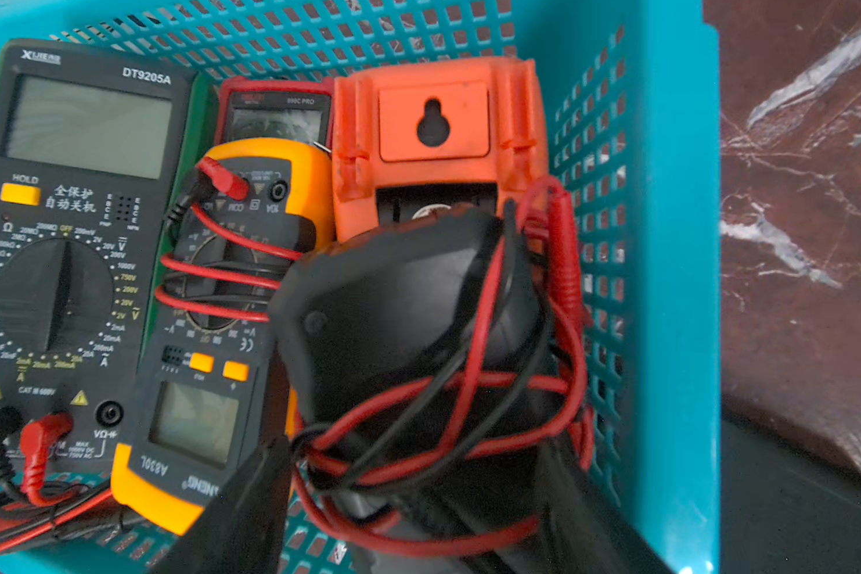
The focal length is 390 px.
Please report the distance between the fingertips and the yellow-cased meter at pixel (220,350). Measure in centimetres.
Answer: 8.9 centimetres.
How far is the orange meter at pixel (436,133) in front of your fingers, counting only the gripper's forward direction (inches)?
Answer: 3.2 inches.
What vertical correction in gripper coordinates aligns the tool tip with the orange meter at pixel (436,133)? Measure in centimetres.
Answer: Up 5.5 centimetres.
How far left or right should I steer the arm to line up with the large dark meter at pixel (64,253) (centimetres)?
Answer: Left 14.5 centimetres.
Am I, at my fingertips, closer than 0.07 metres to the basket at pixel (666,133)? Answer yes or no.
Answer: No.
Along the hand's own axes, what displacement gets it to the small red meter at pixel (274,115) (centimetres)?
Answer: Left 7.2 centimetres; up 4.7 centimetres; forward 15.2 centimetres.
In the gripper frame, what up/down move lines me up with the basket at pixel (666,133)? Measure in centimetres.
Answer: Up 6.5 centimetres.
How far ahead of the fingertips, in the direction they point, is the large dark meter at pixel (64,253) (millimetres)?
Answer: 80 millimetres.
